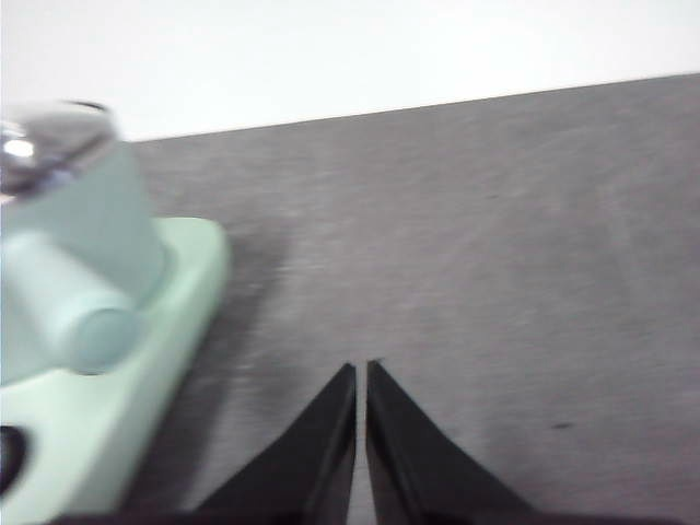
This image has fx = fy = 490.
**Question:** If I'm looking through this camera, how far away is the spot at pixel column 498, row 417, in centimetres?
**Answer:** 25 centimeters

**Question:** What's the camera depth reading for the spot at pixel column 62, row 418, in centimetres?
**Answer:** 21 centimeters

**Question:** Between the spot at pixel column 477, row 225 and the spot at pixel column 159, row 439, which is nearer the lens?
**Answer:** the spot at pixel column 159, row 439

